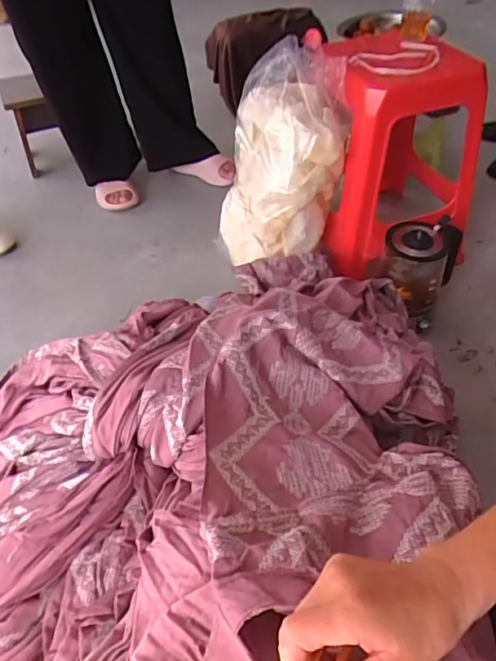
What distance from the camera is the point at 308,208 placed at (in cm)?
102.7

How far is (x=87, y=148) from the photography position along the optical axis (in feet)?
4.528

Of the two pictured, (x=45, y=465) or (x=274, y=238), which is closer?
(x=45, y=465)

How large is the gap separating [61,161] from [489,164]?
122.6cm

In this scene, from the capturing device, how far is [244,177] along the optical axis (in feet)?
3.400

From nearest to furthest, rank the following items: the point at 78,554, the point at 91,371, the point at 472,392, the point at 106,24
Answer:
the point at 78,554, the point at 91,371, the point at 472,392, the point at 106,24

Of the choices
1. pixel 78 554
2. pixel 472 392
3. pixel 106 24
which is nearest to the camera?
pixel 78 554

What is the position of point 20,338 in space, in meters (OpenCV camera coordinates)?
(-0.498, 0.017, 1.135)

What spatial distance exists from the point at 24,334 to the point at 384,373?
2.697ft

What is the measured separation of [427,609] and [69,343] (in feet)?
2.039

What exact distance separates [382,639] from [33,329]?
1046 mm

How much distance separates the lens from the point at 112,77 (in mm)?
1269

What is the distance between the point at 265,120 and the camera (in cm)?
98.5

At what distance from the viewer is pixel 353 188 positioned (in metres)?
1.034

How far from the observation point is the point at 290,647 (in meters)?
0.293

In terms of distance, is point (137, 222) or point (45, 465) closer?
point (45, 465)

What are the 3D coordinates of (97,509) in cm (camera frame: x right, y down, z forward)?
(-17.8, 21.1, 61.2)

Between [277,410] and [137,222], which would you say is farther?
[137,222]

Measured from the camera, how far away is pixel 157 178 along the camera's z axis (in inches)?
57.55

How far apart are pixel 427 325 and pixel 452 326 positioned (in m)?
0.060

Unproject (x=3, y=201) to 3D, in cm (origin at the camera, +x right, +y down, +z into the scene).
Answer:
(-71.8, -37.8, 152.3)

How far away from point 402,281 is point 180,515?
0.645 m

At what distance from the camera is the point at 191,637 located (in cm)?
41.7
